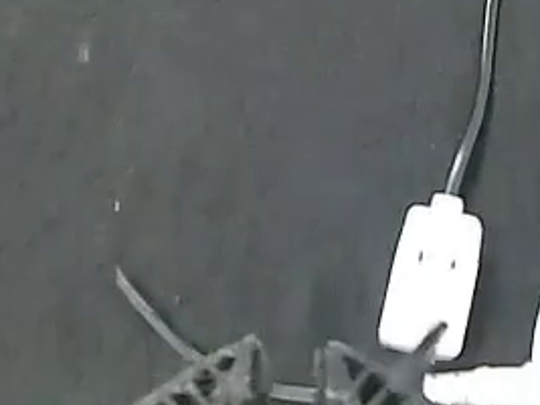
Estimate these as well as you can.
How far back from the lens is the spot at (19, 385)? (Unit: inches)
13.1 inches.
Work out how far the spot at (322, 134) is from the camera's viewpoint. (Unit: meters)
0.348 meters.
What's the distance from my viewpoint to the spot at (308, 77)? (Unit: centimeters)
35.3 centimeters.
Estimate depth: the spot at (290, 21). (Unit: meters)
0.359 meters.
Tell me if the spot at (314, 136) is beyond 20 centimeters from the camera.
Yes.
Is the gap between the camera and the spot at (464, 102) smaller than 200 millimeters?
No.
